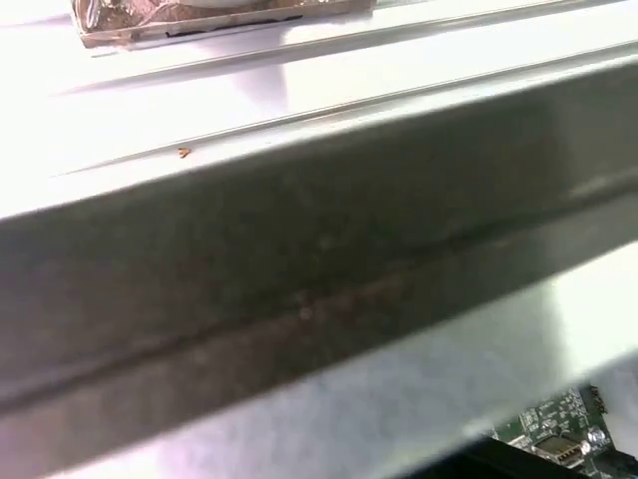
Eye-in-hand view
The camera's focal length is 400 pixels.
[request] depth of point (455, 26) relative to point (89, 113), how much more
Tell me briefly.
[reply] Around 50 millimetres, I think.
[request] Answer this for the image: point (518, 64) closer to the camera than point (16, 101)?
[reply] no
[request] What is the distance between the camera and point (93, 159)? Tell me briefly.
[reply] Somewhere near 185 millimetres.
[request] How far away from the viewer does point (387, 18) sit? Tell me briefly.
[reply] I'd say 230 millimetres.
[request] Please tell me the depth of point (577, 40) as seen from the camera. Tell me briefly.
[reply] Its depth is about 255 millimetres.
